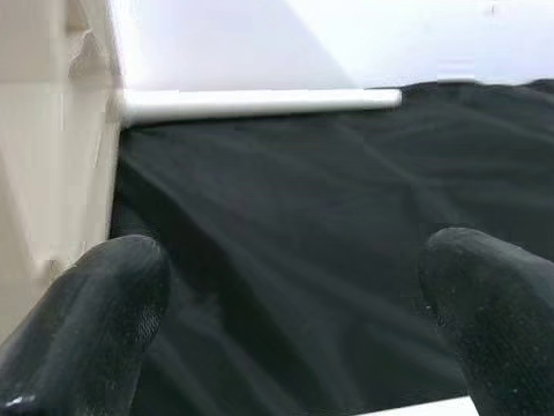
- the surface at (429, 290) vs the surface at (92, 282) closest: surface at (92, 282)
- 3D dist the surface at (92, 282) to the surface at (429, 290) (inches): 2.6
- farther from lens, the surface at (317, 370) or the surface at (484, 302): surface at (317, 370)
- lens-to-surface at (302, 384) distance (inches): 10.7
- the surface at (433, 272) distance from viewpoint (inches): 3.8
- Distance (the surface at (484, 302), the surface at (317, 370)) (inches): 8.7
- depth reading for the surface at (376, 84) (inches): 26.7
